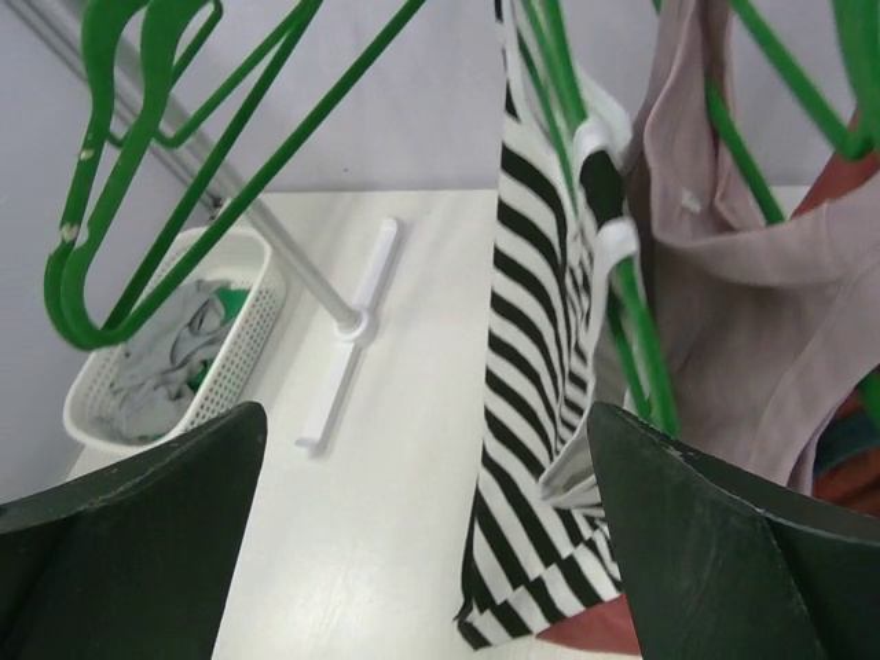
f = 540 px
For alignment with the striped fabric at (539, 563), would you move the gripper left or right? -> Hmm, right.
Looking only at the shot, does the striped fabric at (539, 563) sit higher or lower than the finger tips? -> The striped fabric at (539, 563) is lower in the shot.
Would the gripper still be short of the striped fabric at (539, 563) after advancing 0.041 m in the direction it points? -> Yes
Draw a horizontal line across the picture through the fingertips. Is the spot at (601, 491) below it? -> Yes.
